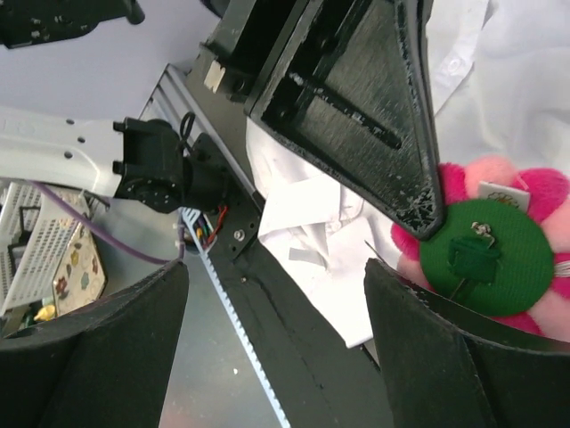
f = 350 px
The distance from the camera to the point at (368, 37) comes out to 123 mm.
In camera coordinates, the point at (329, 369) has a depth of 328 mm.
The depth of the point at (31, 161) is 301 mm.
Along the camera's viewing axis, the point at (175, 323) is 129 mm out.
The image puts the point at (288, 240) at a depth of 373 mm.
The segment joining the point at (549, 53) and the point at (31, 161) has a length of 405 mm.
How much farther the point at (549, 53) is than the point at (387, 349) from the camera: 109 mm.
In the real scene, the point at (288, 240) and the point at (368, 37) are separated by 267 mm, point to point.
